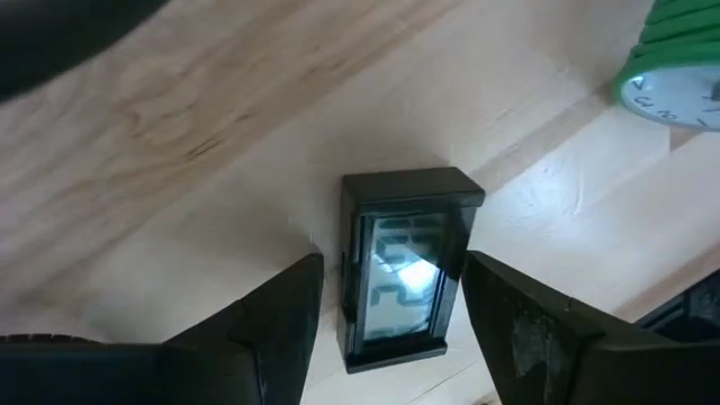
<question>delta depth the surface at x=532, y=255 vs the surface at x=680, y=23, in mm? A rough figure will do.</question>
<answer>Something like 59 mm.</answer>
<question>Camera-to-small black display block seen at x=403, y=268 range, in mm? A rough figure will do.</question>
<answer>101 mm or so.</answer>
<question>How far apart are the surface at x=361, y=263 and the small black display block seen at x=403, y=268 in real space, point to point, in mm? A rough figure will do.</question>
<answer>roughly 13 mm</answer>
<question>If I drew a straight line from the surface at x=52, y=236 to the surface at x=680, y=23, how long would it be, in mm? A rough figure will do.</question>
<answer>Best guess: 149 mm.</answer>
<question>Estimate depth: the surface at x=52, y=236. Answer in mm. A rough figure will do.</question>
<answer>About 84 mm.</answer>
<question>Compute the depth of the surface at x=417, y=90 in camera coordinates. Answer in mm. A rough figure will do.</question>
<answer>Looks like 92 mm.</answer>
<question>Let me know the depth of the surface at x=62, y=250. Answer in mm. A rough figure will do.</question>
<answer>It's about 86 mm away.</answer>
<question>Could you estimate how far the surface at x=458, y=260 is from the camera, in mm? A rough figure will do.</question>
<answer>The camera is 105 mm from the surface at x=458, y=260.</answer>
